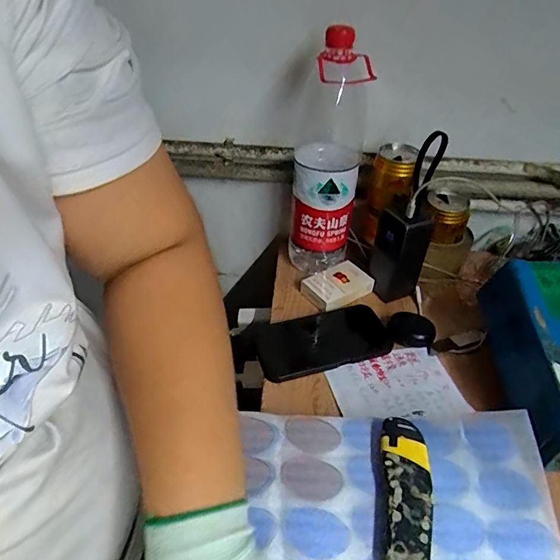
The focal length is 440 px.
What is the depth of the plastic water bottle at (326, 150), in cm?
58.9
